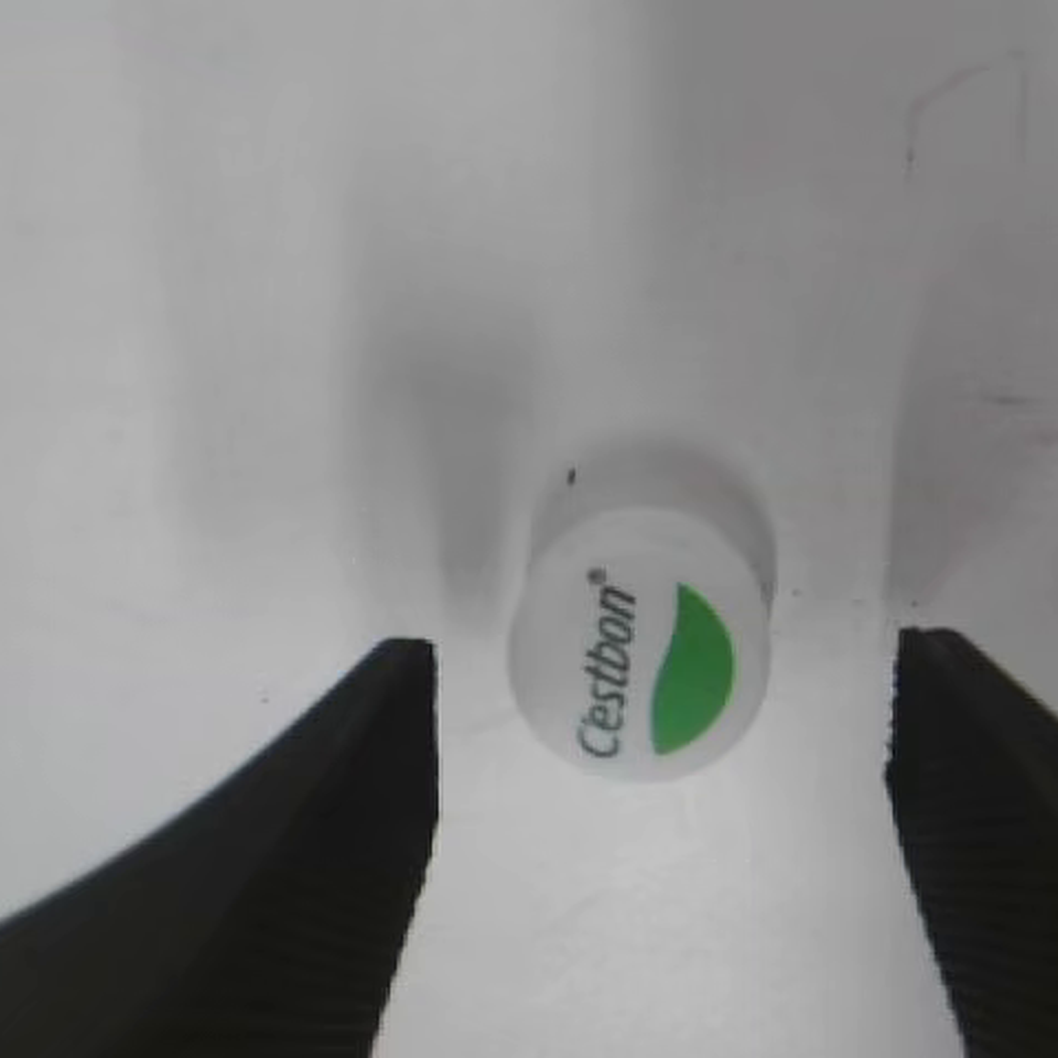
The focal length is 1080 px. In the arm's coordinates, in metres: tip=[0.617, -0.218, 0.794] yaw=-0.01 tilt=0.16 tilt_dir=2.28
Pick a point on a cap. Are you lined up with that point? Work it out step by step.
Cap: at (640, 631)
Going straight down, the gripper lands at: (670, 694)
Error right in the picture ≈ -0.003 m
Error up in the picture ≈ 0.008 m
Picture right, in the arm's axes = (cos(yaw), sin(yaw)) = (cos(-0.01), sin(-0.01)) = (1.000, -0.010)
Picture up, in the arm's axes = (-sin(yaw), cos(yaw)) = (0.010, 1.000)
Move = error right × picture right + error up × picture up = -0.003 × (1.000, -0.010) + 0.008 × (0.010, 1.000) = (-0.003, 0.008) m
Target = tip + move = (0.617, -0.218) + (-0.003, 0.008) = (0.614, -0.210) m
Length of the move = √((-0.003)² + 0.008²) = 0.009 m
Lined up (within 0.02 m)? 0.009 < 0.02, so yes
